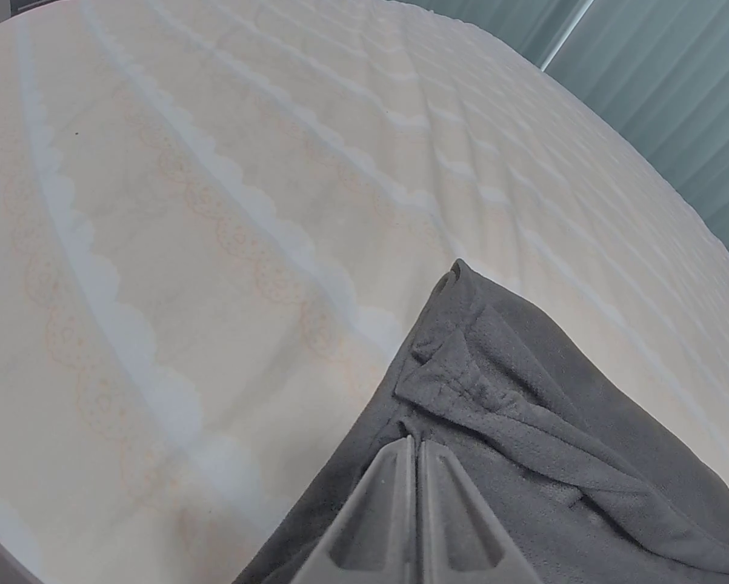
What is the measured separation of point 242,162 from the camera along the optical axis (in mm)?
160

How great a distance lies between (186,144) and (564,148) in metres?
0.467

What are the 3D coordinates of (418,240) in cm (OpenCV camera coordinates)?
(2.9, -2.8, 16.6)

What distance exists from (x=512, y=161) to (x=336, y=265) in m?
0.238

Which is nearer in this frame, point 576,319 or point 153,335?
point 153,335

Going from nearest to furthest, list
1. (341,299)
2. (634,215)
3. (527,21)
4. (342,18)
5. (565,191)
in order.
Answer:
(341,299)
(565,191)
(634,215)
(342,18)
(527,21)

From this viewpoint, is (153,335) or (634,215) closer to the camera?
(153,335)

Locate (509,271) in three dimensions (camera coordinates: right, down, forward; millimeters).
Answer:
(88, -12, 178)

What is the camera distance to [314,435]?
0.103 meters

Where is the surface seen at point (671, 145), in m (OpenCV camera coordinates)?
(1.324, -0.655, 0.894)

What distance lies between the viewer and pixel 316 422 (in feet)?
0.345

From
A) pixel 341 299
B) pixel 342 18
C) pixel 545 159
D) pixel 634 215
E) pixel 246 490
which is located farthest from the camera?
pixel 342 18

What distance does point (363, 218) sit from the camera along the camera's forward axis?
0.538ft

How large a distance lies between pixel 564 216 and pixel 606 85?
1.382 metres

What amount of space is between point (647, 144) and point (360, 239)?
1.615 metres

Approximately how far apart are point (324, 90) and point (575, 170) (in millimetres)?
333

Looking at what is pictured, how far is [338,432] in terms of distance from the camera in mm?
106

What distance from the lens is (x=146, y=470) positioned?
80 mm

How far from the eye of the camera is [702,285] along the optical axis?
0.341 meters

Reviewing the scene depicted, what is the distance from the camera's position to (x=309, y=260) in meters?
0.140

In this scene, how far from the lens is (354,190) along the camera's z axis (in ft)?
0.570

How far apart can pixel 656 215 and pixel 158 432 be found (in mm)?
698

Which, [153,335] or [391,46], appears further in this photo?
[391,46]
